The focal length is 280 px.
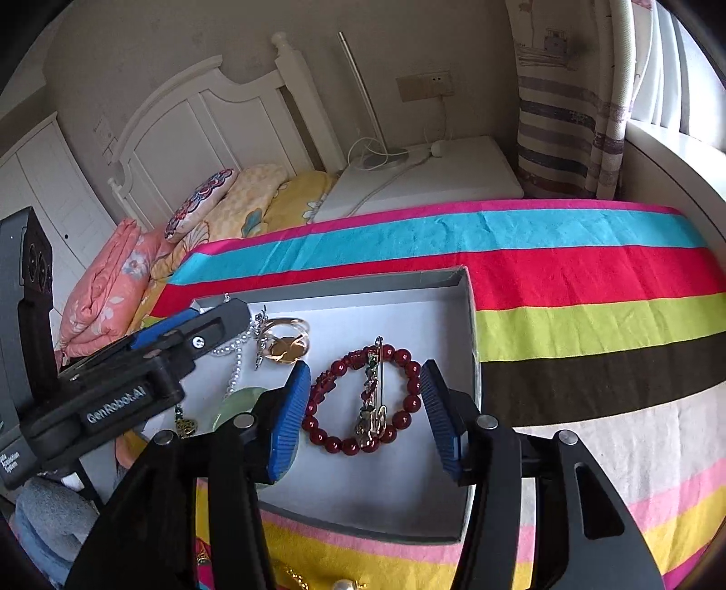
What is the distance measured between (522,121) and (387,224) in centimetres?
51.0

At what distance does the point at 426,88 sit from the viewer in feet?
2.218

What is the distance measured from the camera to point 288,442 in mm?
80

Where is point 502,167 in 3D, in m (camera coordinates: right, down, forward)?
(0.345, -0.331, 0.583)

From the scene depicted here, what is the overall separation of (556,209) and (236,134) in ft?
3.579

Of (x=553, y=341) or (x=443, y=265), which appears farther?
(x=443, y=265)

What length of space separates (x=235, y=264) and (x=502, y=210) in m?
0.344

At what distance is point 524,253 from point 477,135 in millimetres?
779

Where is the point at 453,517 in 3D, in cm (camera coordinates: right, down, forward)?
(4.7, 11.5, 10.9)

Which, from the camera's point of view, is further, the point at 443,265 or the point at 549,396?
the point at 443,265

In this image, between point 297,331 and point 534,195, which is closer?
point 297,331

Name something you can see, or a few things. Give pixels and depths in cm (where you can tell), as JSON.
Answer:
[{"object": "tray", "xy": [470, 318], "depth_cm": 15.9}, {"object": "flowered pin", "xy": [373, 400], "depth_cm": 15.6}, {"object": "red bead bracelet", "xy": [404, 363]}]

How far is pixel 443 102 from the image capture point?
70.0cm

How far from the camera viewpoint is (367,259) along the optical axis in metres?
0.272

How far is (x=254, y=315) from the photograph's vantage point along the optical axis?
25.6cm

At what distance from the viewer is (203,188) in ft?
2.657

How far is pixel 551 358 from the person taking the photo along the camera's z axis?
14.8 cm

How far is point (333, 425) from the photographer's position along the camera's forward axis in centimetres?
16.8
